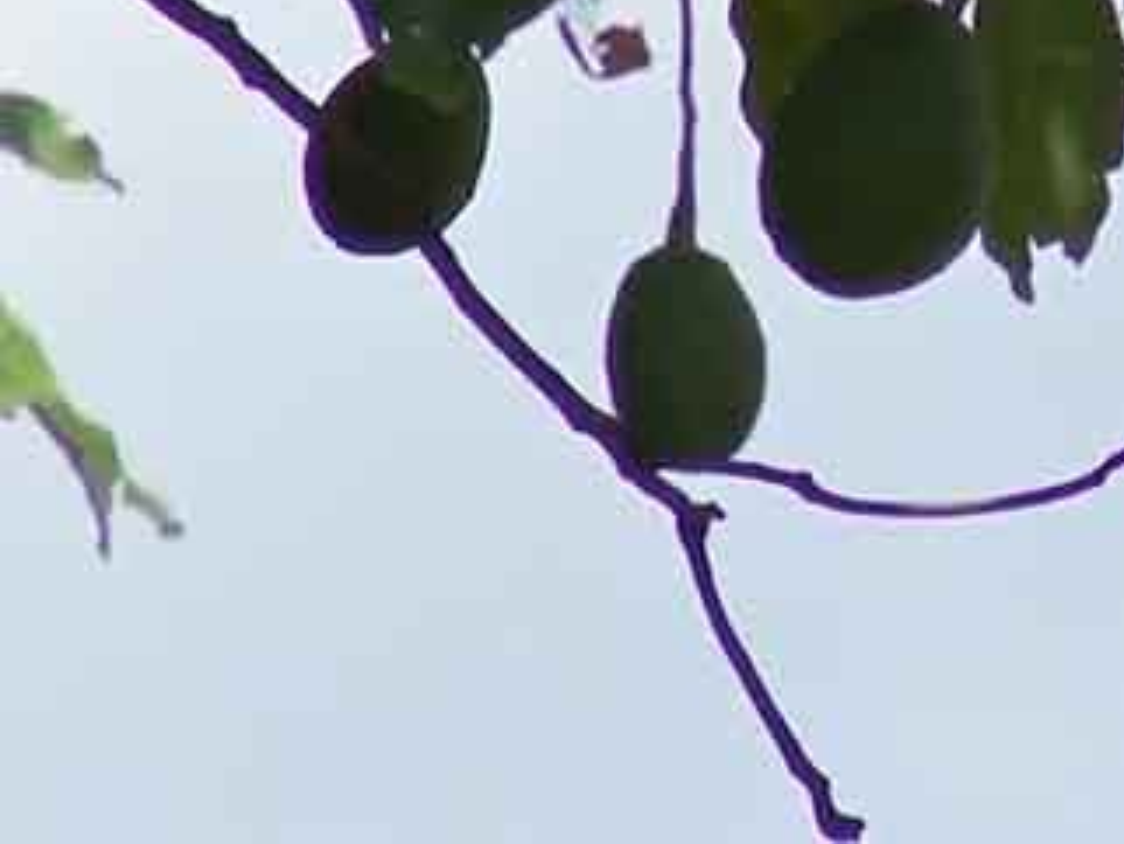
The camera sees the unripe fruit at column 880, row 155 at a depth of 304cm.
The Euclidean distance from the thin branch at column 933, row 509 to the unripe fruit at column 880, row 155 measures 30cm.
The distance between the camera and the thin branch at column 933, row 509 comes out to 330cm.
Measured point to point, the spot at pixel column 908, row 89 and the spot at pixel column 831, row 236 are 6cm apart.
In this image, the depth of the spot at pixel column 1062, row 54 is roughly 324cm.
